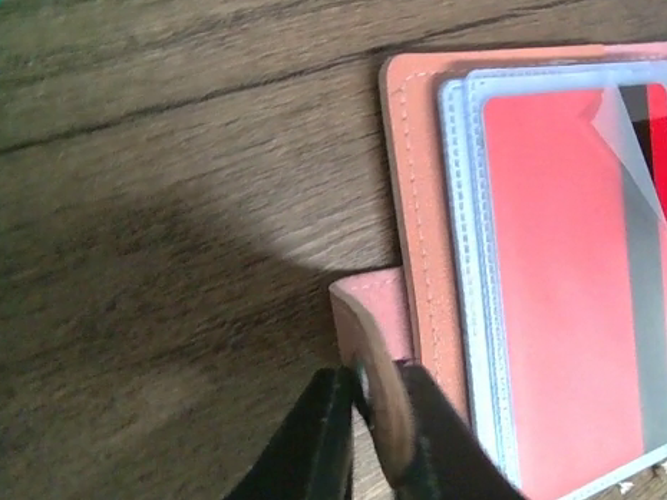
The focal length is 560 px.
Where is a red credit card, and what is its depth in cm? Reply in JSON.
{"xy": [584, 227], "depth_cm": 12.1}
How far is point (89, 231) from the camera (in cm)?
8.9
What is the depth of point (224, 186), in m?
0.098
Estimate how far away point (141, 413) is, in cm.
9.3
